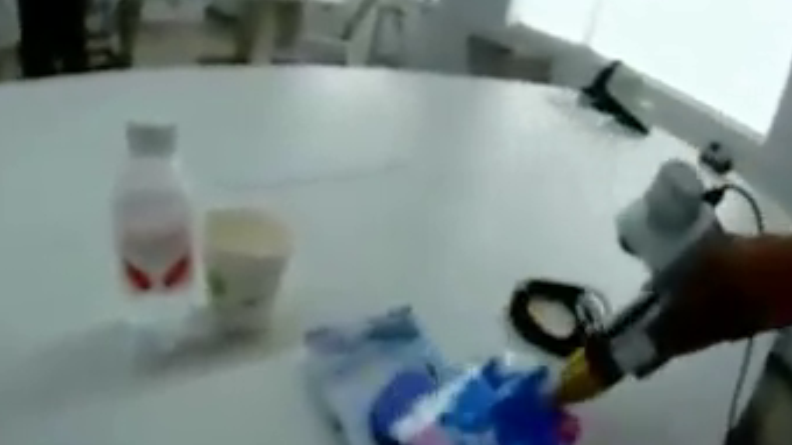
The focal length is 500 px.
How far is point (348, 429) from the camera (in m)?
0.318
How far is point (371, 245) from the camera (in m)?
0.536
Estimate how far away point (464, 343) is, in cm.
42.7
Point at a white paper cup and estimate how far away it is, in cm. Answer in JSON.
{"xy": [248, 243], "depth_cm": 35.6}
